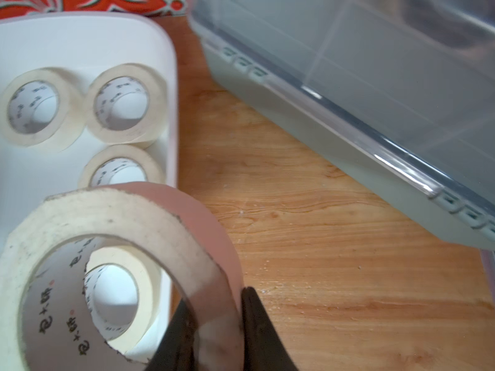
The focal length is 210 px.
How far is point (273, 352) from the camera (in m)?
0.060
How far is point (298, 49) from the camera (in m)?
0.184
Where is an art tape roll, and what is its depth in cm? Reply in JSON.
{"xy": [40, 108], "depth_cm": 34.9}
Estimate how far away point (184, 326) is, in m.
0.071
